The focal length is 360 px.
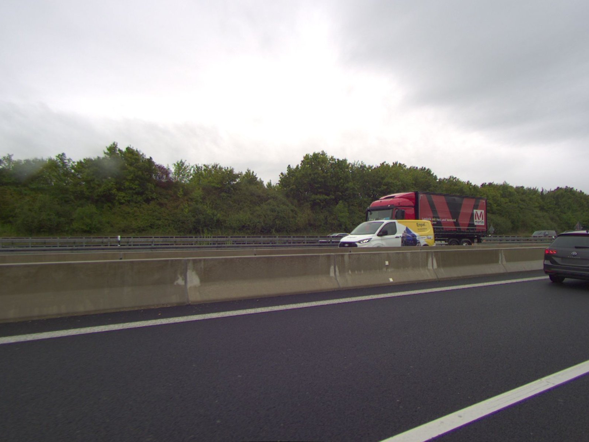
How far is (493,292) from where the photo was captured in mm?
8268

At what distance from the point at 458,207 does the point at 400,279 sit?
1790cm

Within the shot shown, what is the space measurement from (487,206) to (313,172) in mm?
34300

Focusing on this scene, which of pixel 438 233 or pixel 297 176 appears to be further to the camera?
pixel 297 176

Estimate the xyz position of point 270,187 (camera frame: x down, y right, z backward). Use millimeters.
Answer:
(-5237, -3887, -58536)

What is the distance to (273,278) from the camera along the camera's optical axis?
7.66 metres

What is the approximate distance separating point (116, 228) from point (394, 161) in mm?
57567

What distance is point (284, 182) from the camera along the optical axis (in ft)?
196

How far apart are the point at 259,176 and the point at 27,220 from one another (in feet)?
122

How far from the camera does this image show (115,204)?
1799 inches

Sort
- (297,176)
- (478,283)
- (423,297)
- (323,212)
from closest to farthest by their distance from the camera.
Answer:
(423,297) < (478,283) < (323,212) < (297,176)

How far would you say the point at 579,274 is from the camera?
875 cm

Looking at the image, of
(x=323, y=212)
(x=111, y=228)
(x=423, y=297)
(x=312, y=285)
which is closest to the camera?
(x=423, y=297)

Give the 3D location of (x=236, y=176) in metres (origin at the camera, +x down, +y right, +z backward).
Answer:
(-6.88, -9.28, -58.09)

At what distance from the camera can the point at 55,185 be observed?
144 feet

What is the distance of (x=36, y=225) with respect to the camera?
1572 inches

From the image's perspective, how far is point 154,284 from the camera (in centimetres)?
637

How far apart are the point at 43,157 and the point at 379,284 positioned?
53.6 m

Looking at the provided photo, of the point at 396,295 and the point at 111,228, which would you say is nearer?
the point at 396,295

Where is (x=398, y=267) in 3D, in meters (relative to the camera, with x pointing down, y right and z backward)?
(1.20, 2.75, -9.69)

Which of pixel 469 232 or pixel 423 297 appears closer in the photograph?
pixel 423 297

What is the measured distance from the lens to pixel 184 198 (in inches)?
1912

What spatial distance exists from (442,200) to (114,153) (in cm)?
4041
